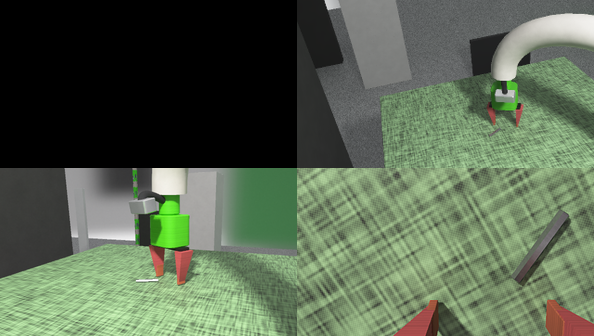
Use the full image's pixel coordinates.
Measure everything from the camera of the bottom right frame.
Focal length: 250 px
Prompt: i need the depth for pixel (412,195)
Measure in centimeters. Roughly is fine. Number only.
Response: 14

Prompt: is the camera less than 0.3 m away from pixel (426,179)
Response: yes

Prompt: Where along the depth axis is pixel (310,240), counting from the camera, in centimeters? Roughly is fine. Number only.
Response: 15

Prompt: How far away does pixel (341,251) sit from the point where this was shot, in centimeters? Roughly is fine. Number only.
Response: 15

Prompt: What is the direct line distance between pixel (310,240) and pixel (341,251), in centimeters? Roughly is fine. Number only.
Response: 2

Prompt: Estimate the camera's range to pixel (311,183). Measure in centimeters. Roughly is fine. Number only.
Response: 15

